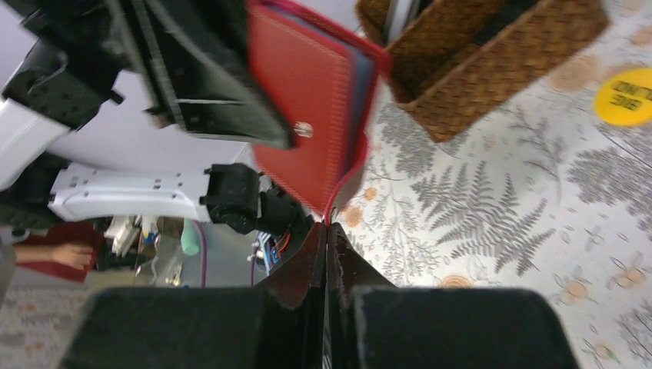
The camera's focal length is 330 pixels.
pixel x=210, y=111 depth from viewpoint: 20.8 centimeters
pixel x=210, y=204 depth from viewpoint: 44.3 centimeters
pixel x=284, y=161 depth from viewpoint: 19.6 centimeters
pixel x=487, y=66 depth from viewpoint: 30.9 centimeters
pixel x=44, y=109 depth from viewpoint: 28.0 centimeters
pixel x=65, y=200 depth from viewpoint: 42.2 centimeters
